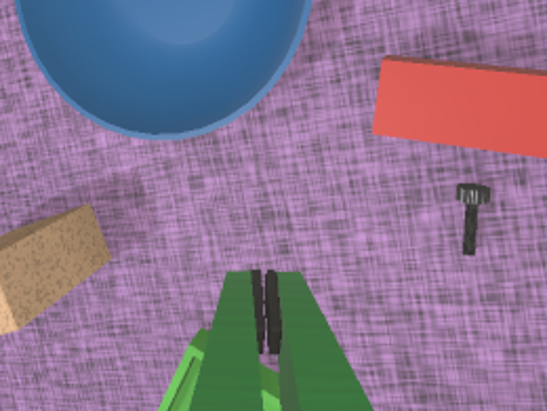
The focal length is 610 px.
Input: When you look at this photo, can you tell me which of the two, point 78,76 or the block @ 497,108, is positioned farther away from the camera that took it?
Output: point 78,76
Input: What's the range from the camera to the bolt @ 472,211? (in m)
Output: 0.294 m
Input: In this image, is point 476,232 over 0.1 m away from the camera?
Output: yes
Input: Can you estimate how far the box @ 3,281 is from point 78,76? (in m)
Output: 0.106 m
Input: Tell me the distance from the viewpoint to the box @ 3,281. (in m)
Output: 0.270 m
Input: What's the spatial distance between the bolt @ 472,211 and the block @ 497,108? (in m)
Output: 0.060 m
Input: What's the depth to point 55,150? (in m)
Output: 0.346 m
